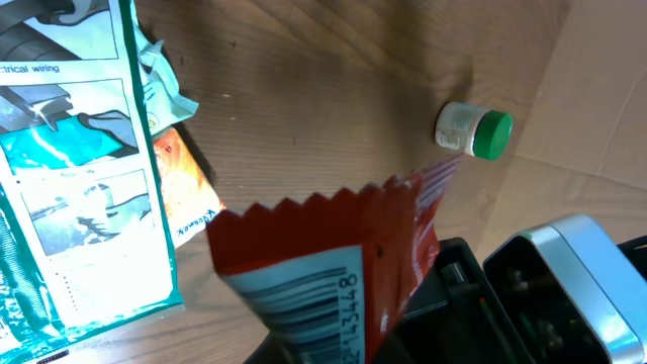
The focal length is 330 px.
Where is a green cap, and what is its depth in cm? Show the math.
Location: (495, 125)
Edge pixels: (485, 157), (500, 112)
Apparent size = √((500 − 485)² + (157 − 112)²) = 47 px
Physical size ≈ 6.1 cm
Distance = focal length × physical size / apparent size = 330 × 6.1 / 47 = 42.8 cm
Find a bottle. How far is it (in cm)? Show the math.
Location: (472, 126)
Edge pixels: (436, 122), (508, 139)
Apparent size = √((508 − 436)² + (139 − 122)²) = 74 px
Physical size ≈ 9.9 cm
Distance = focal length × physical size / apparent size = 330 × 9.9 / 74 = 44.1 cm
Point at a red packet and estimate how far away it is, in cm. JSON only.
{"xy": [325, 261], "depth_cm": 5.6}
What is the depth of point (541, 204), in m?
0.790
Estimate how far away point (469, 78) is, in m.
0.500
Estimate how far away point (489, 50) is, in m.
0.516
